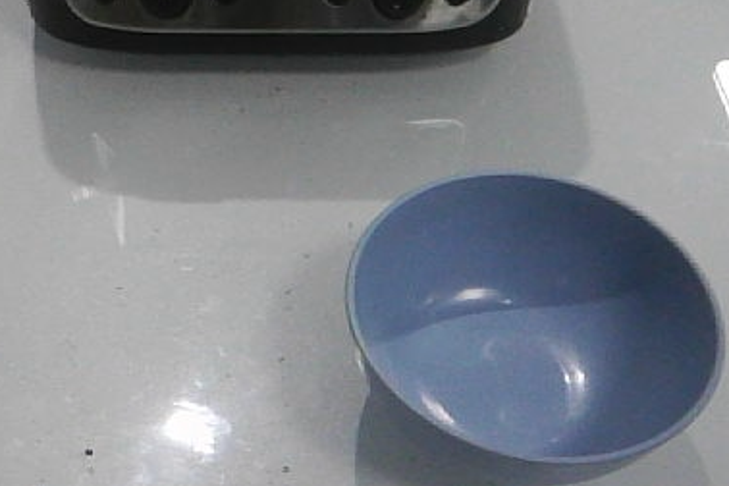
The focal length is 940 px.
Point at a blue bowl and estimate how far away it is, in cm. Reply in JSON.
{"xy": [527, 313], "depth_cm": 40.7}
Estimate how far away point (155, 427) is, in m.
0.382
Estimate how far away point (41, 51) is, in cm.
52.1
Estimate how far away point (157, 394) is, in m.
0.391
